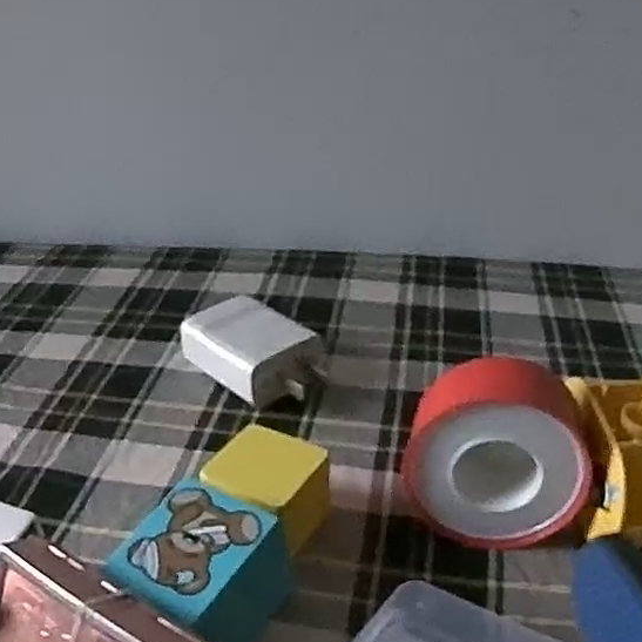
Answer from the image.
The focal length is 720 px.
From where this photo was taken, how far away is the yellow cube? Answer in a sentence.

In camera coordinates, the yellow cube has a depth of 21.0 cm.

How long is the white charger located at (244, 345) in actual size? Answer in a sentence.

Physically, the white charger located at (244, 345) is about 5.5 cm in length.

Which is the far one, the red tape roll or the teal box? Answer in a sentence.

Between the red tape roll and the teal box, the more distant from the lens is the red tape roll.

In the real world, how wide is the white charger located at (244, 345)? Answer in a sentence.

The width across the white charger located at (244, 345) works out to 3.9 cm.

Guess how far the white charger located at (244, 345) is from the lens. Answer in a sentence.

In camera coordinates, the white charger located at (244, 345) has a depth of 28.3 cm.

